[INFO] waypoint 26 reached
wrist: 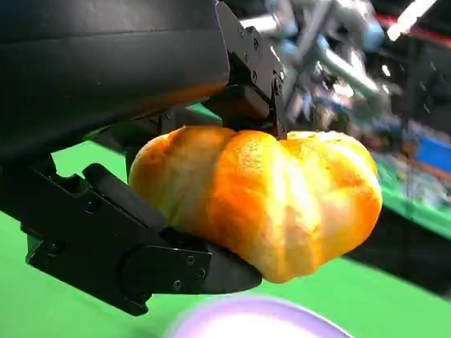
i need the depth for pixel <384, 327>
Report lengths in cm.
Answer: 35.5 cm
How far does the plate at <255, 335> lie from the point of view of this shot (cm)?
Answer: 26.2 cm
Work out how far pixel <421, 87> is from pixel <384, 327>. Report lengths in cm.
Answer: 292.7 cm
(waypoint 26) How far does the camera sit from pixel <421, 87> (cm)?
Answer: 268.0 cm
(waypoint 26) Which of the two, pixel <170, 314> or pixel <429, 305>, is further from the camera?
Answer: pixel <429, 305>
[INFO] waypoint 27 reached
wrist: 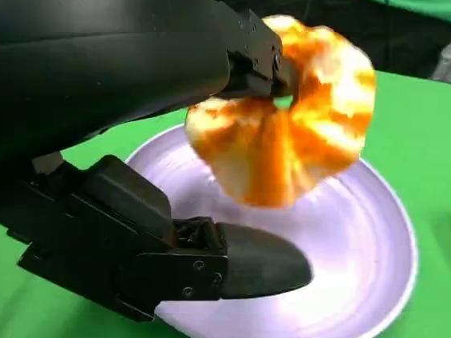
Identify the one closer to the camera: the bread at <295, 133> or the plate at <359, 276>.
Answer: the bread
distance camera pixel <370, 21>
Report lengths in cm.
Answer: 72.6 cm
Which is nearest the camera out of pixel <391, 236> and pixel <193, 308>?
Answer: pixel <193, 308>
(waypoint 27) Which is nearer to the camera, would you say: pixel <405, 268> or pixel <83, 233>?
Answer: pixel <83, 233>
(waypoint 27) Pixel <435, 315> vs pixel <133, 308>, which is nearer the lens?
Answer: pixel <133, 308>
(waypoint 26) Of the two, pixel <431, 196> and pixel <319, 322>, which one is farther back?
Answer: pixel <431, 196>
